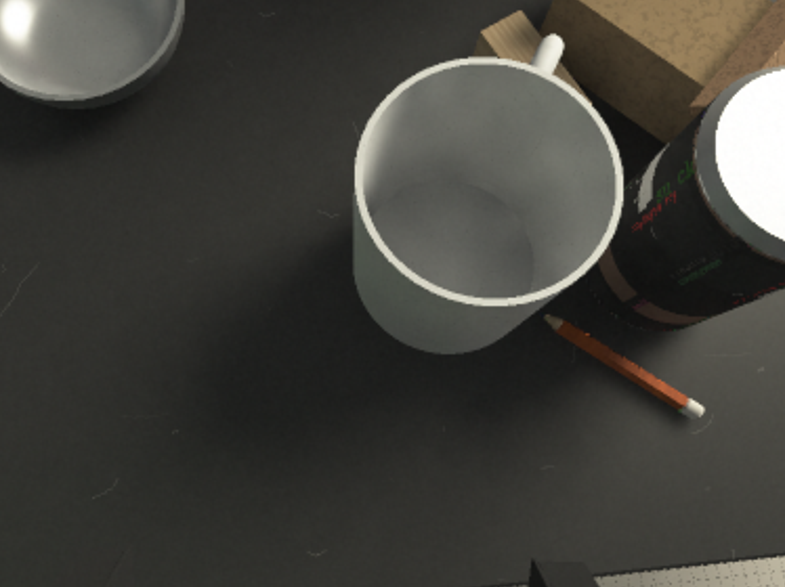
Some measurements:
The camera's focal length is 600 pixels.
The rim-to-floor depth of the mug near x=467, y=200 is 9.3cm.
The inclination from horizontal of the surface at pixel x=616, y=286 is 90°.
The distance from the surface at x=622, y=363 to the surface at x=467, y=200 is 11.3cm.
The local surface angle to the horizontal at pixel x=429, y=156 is 90°.
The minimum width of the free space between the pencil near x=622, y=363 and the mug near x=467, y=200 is 0.6cm.
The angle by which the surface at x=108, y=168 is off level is 0°.
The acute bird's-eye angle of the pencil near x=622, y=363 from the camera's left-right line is 33°.
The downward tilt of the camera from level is 73°.
